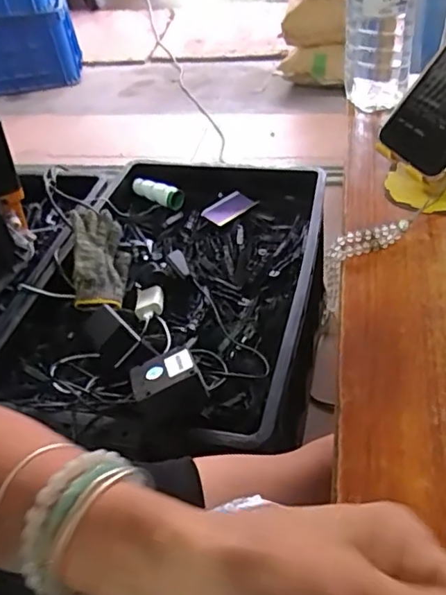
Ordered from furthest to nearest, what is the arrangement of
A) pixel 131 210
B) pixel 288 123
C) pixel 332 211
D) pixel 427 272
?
pixel 288 123 > pixel 332 211 > pixel 131 210 > pixel 427 272

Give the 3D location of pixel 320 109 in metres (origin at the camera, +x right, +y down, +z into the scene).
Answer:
(0.364, -0.700, 1.951)

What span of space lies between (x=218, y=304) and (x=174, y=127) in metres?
1.255

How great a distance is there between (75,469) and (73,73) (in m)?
2.319

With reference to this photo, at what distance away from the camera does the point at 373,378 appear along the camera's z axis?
1.077 ft

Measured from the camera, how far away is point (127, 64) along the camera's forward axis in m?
2.504

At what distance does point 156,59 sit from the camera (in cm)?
245.9

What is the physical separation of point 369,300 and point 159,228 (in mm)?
718

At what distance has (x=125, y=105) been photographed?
2070 mm

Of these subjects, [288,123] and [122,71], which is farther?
[122,71]

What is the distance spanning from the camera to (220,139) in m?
1.869

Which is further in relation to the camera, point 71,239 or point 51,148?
point 51,148

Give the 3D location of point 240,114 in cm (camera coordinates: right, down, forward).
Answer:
(6.3, -65.8, 190.2)

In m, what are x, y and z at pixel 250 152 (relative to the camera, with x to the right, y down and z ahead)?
(0.094, -0.500, 1.828)

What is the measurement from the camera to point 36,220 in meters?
1.077

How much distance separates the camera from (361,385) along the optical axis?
32.7 centimetres

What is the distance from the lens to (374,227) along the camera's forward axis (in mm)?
417

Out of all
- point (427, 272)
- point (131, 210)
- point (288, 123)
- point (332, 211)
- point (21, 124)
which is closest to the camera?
point (427, 272)

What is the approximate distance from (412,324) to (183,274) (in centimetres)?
59.4

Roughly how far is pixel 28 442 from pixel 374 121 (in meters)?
0.463

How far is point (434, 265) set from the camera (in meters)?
0.392

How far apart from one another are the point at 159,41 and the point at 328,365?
86.50 inches

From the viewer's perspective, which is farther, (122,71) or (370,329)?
(122,71)
